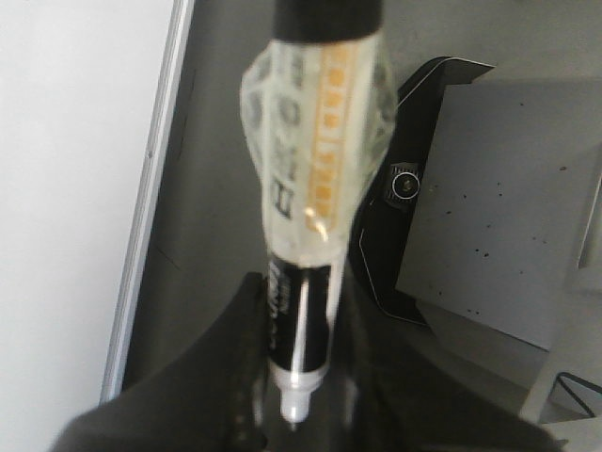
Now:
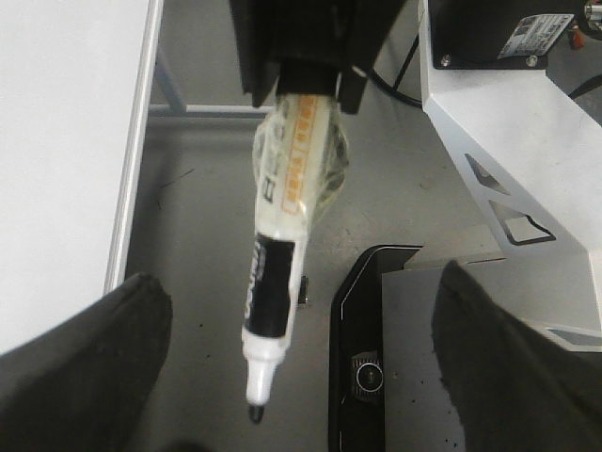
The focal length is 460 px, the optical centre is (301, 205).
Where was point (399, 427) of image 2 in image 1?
[425, 233]
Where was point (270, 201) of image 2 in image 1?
moved
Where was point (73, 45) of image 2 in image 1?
out of view
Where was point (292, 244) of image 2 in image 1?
moved
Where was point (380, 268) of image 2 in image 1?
[444, 80]
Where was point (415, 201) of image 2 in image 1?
[500, 13]
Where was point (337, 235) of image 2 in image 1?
[402, 37]
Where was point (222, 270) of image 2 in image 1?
hidden
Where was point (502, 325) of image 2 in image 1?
on the gripper
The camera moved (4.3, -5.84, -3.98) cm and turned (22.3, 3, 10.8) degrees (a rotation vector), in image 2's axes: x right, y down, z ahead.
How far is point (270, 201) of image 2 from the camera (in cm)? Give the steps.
Same point in image 1: it moved, so can't triangulate
Estimated depth ~ 13.0 cm
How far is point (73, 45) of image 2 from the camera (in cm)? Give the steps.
Same point in image 1: out of view, so can't triangulate
Estimated depth ~ 41.2 cm
